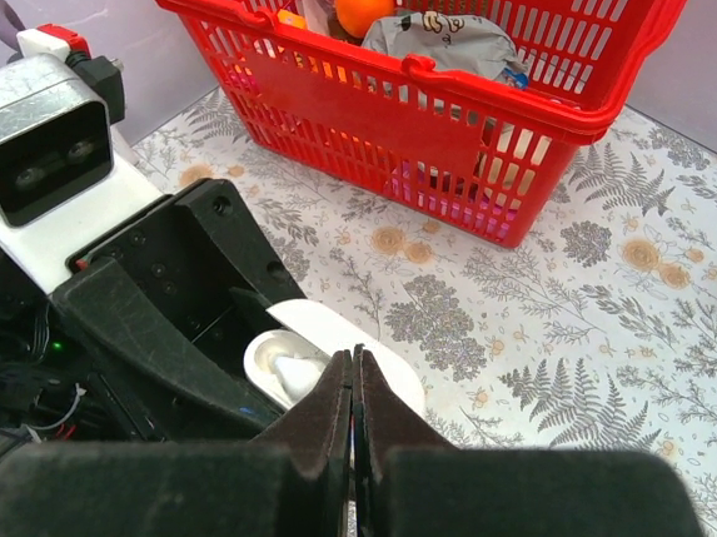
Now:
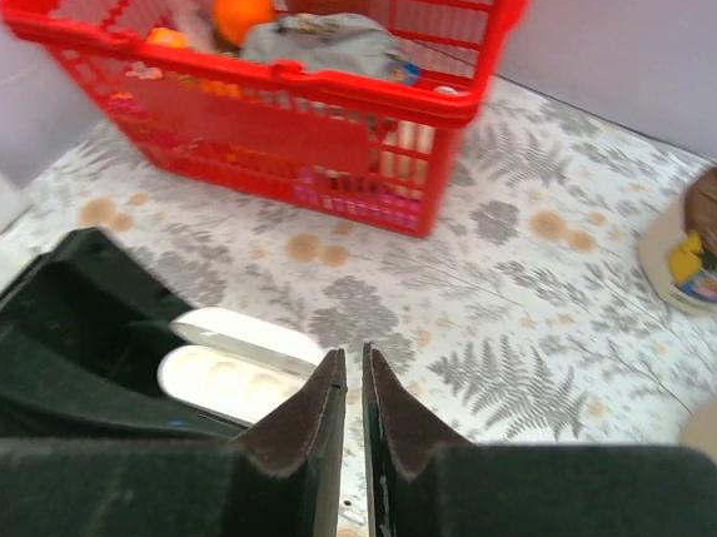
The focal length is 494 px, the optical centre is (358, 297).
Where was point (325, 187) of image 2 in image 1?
[423, 184]
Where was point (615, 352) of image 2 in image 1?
[696, 394]
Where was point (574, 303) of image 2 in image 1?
[659, 338]
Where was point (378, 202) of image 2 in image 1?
[473, 206]
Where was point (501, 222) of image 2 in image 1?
[592, 244]
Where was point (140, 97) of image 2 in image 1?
[259, 73]
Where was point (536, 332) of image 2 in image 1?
[614, 360]
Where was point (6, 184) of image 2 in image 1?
[121, 139]
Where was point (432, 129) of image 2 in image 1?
[549, 141]
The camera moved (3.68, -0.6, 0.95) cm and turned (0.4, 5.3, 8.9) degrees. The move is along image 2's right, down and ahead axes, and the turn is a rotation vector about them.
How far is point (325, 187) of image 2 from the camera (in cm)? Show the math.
Match in image 1: (423, 184)
Lens distortion: small
With the camera's turn undone = (423, 184) rotated by (-0.4, -5.3, -8.9) degrees = (359, 183)
Parallax in x = 359 - 325 = 34 px
Pixels from centre = 359 - 358 = 1 px
Depth = (focal length * move right - pixels from centre * move ahead) / parallax = (494 * 3.68 - 1 * 0.95) / 34 = (1817.92 - 0.95) / 34 = 1816.97 / 34 = 53.4 cm
